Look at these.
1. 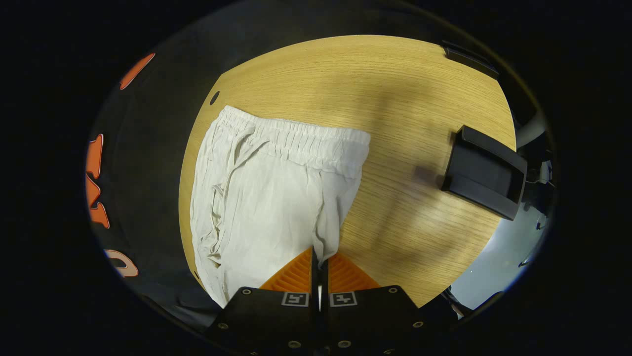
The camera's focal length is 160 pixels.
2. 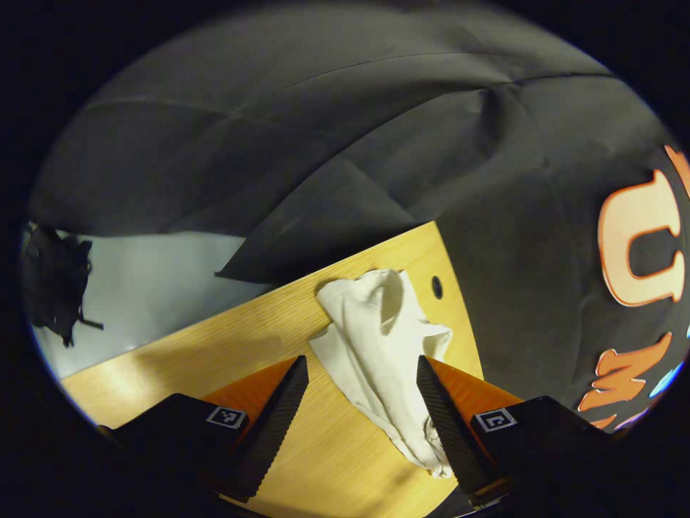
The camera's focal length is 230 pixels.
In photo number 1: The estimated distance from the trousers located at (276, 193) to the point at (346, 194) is 8 centimeters.
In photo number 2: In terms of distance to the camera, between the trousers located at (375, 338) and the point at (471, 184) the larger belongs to the point at (471, 184).
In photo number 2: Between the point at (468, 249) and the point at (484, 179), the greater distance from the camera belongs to the point at (468, 249).
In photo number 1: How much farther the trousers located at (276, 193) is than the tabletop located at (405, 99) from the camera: 5 centimeters.
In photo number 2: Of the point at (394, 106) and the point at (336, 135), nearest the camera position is the point at (394, 106).
